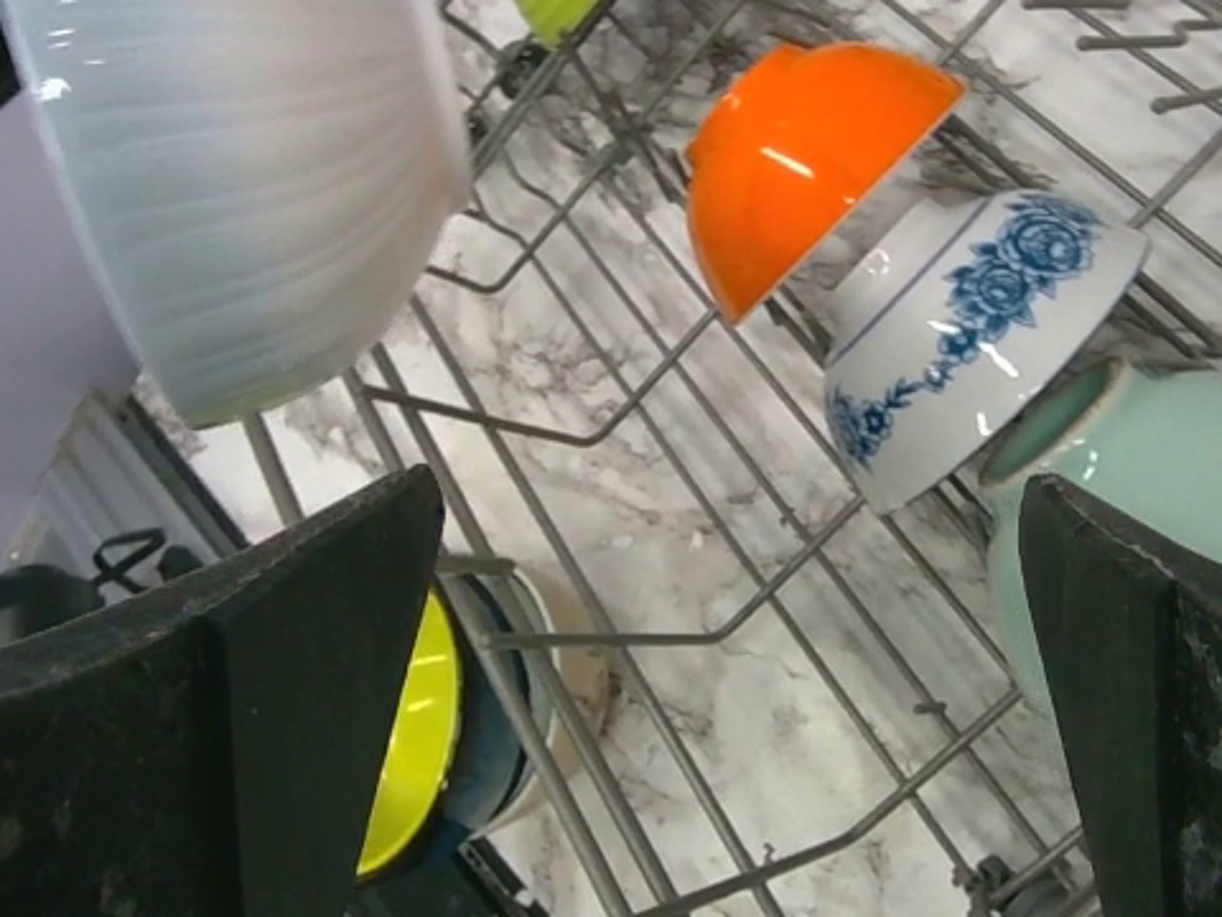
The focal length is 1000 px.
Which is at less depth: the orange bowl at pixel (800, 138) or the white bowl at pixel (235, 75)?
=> white bowl
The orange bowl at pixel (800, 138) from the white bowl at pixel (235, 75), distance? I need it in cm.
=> 18.3
